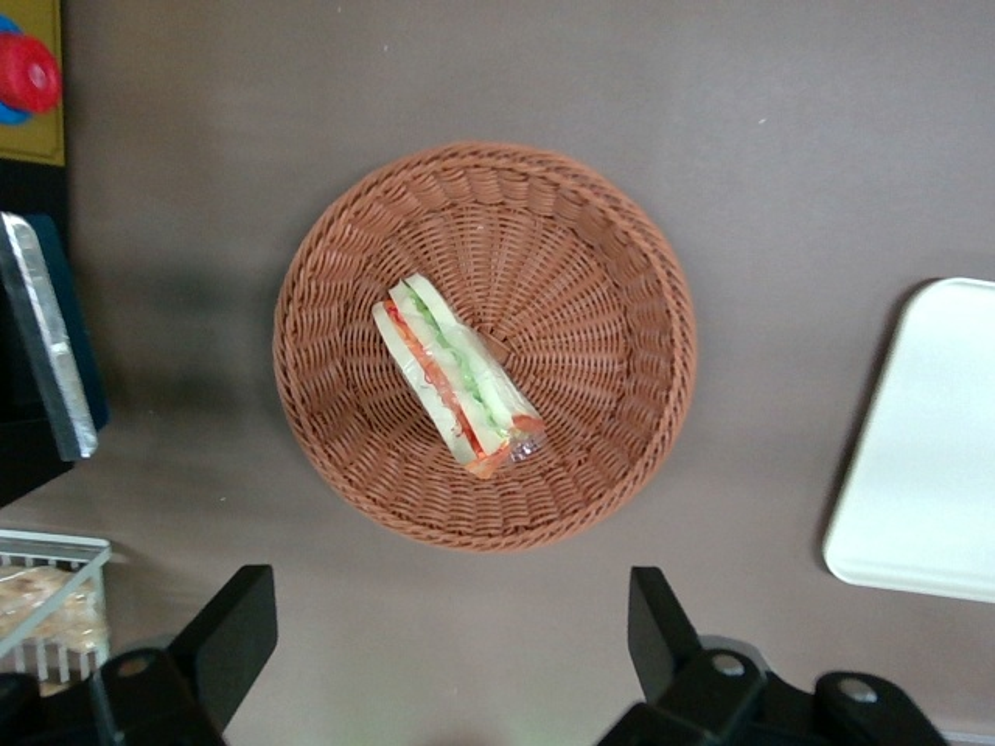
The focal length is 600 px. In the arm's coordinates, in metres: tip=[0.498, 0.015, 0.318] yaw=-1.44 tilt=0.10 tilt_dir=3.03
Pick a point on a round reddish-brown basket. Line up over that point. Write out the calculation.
Round reddish-brown basket: pixel (544, 257)
Where the gripper would land: (488, 370)
Error right in the image ≈ 0.039 m
Error up in the image ≈ 0.065 m
Image right, in the arm's axes = (cos(yaw), sin(yaw)) = (cos(-1.44), sin(-1.44)) = (0.130, -0.991)
Image up, in the arm's axes = (-sin(yaw), cos(yaw)) = (0.991, 0.130)
Move = error right × image right + error up × image up = 0.039 × (0.130, -0.991) + 0.065 × (0.991, 0.130) = (0.069, -0.030) m
Goal = tip + move = (0.498, 0.015) + (0.069, -0.030) = (0.567, -0.015) m
Distance to move = √(0.069² + (-0.030)²) = 0.075 m
Lined up before moving (within 0.02 m)? 0.075 ≥ 0.02, so no
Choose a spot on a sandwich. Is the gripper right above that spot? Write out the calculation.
Sandwich: pixel (485, 420)
Where the gripper would land: (488, 370)
Error right in the image ≈ -0.001 m
Error up in the image ≈ -0.025 m
Image right, in the arm's axes = (cos(yaw), sin(yaw)) = (cos(-1.44), sin(-1.44)) = (0.130, -0.991)
Image up, in the arm's axes = (-sin(yaw), cos(yaw)) = (0.991, 0.130)
Move = error right × image right + error up × image up = -0.001 × (0.130, -0.991) + (-0.025) × (0.991, 0.130) = (-0.025, -0.002) m
Goal = tip + move = (0.498, 0.015) + (-0.025, -0.002) = (0.473, 0.013) m
Distance to move = √((-0.025)² + (-0.002)²) = 0.025 m
Lined up (within 0.02 m)? 0.025 ≥ 0.02, so no
